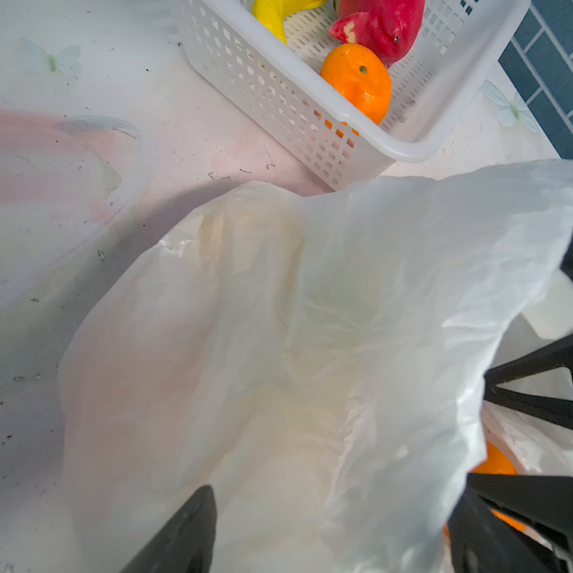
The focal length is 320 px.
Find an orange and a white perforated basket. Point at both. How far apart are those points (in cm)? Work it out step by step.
Orange: at (355, 72), depth ≈ 28.7 cm
White perforated basket: at (457, 20), depth ≈ 39.0 cm
Offset in the image plane ≈ 18.5 cm
Depth offset = 39.0 - 28.7 = 10.3 cm
Total distance = √(offset in the image plane² + depth offset²) = √(18.5² + 10.3²) = 21.2 cm
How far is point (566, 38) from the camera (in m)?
0.476
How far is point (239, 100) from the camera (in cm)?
29.2
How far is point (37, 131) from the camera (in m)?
0.243
